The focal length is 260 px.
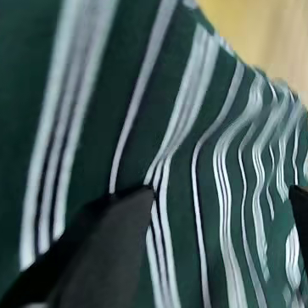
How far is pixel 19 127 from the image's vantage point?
89 millimetres

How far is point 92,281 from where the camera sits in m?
0.063

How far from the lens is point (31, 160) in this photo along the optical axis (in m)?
0.091

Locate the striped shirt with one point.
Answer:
(49, 81)

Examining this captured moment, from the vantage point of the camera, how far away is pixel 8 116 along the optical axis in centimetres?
8.8

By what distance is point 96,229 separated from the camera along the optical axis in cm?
6.7

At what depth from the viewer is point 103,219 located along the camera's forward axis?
0.231 ft

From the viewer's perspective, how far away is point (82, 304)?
0.195ft

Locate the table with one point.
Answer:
(276,14)

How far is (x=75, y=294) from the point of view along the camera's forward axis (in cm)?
5.8
